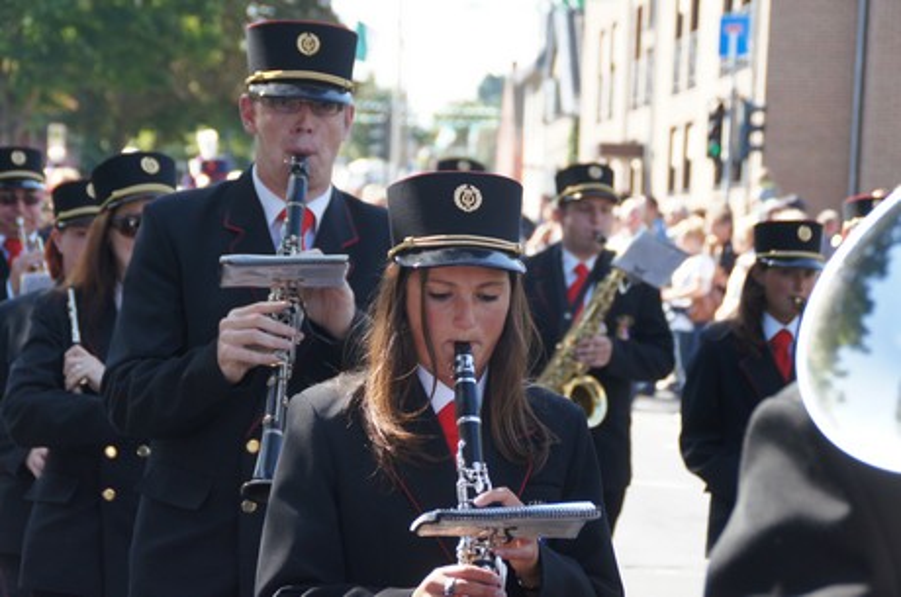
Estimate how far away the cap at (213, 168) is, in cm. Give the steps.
Edge pixels: (200, 168), (230, 168)
True size ≈ 19.7 cm
Size in pixels = 230 - 200 = 30 px
Focal length ≈ 2800 px
Depth = focal length * true size / size in pixels = 2800 * 19.7 / 30 = 1838.7 cm
